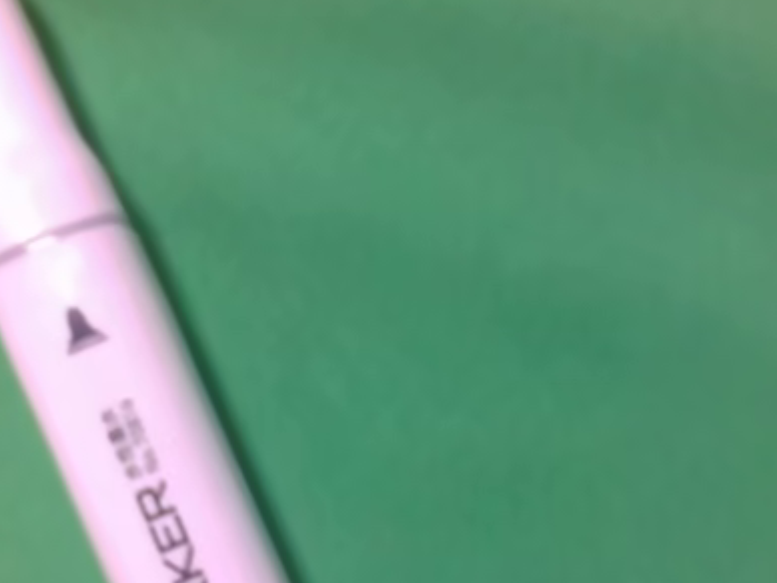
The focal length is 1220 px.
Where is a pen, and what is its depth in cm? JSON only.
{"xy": [79, 307], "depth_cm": 12.2}
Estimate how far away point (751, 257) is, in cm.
13.9
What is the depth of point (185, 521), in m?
0.121
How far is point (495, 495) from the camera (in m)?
0.136
